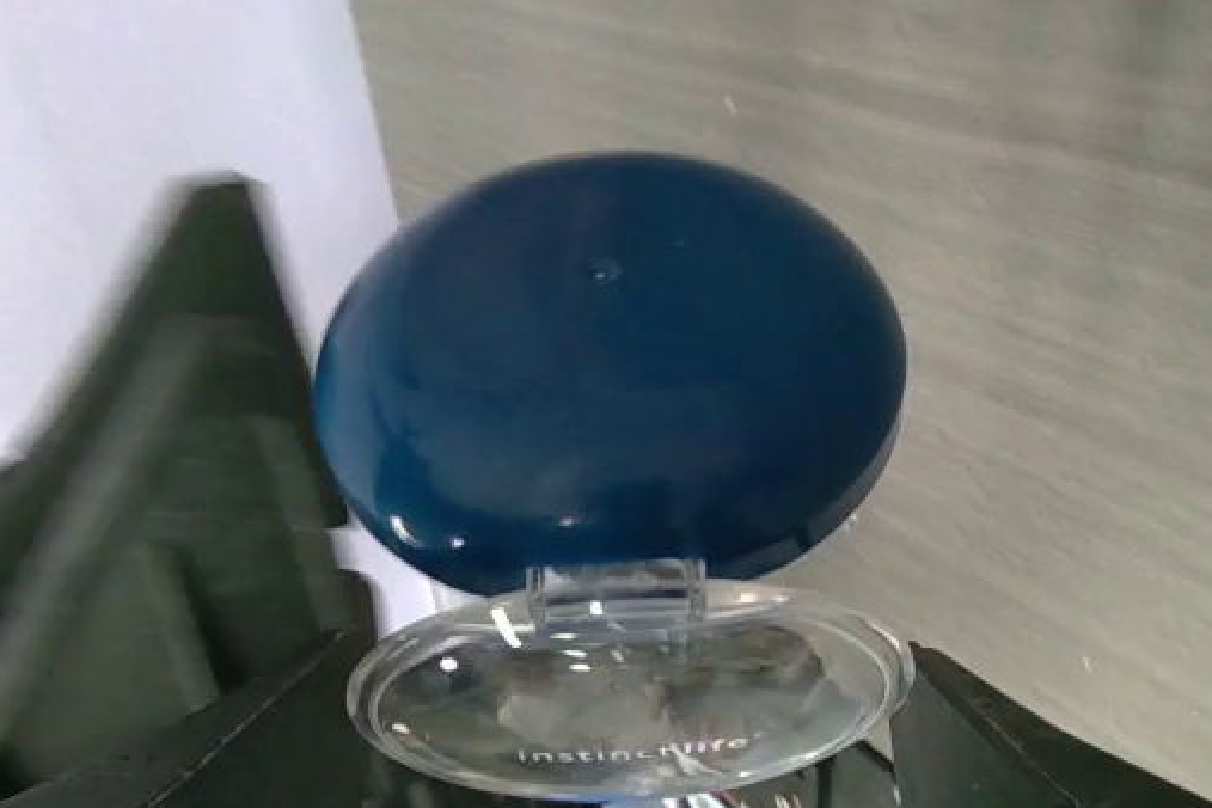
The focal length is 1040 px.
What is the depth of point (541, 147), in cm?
39.3
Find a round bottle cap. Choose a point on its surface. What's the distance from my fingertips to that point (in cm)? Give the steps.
Where the fingertips would meet: pixel (629, 663), depth ≈ 14.9 cm
Round bottle cap: pixel (606, 692), depth ≈ 12.1 cm
Ahead = object depth - fingertip depth = 12.1 - 14.9 = -2.8 cm
Right of the fingertips ≈ -0.2 cm
Down from the fingertips ≈ 0.0 cm
Straight-line distance = √(ahead² + right² + down²) = √((-2.8)² + (-0.2)² + 0.0²) = 2.8 cm
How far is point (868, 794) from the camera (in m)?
0.398
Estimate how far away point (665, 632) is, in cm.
11.6
